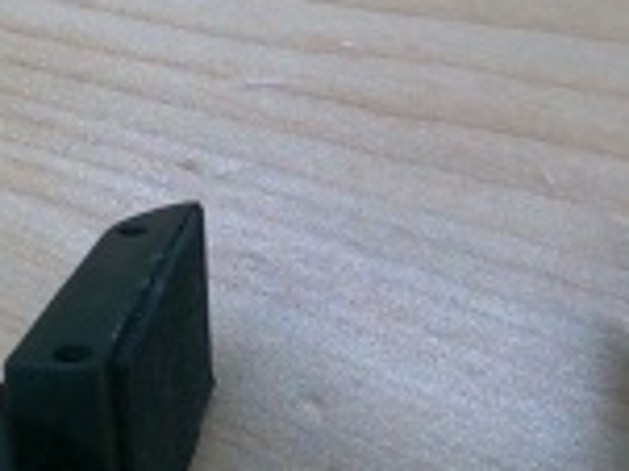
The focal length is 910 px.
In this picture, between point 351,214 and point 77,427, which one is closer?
point 77,427

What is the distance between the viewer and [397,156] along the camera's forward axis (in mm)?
127

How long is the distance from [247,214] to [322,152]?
0.01 metres

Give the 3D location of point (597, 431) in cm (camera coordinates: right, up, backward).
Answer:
(3.4, -2.3, -10.7)

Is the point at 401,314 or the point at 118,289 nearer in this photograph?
the point at 118,289

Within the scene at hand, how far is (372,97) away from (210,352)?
4.5cm

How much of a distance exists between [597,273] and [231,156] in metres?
0.05

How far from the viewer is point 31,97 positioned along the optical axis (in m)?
0.13

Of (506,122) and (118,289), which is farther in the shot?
(506,122)

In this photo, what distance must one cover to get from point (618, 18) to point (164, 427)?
0.10m

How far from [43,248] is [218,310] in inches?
1.00

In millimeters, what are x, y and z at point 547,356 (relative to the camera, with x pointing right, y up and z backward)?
(29, -15, -112)

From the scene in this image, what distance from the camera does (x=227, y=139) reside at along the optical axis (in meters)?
0.13

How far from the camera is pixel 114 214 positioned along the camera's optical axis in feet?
0.41

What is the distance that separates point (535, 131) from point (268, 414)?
56mm

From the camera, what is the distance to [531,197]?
0.404 feet

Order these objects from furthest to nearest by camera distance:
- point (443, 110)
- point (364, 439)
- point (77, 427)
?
point (443, 110)
point (364, 439)
point (77, 427)

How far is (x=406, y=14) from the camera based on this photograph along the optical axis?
5.51 inches

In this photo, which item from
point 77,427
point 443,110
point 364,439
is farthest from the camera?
point 443,110

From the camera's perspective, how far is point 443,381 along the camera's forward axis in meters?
0.11

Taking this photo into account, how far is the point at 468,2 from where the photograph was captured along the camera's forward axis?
141mm

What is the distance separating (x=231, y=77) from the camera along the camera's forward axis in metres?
0.14

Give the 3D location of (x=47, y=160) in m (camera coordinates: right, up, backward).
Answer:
(-0.037, 0.010, -0.128)
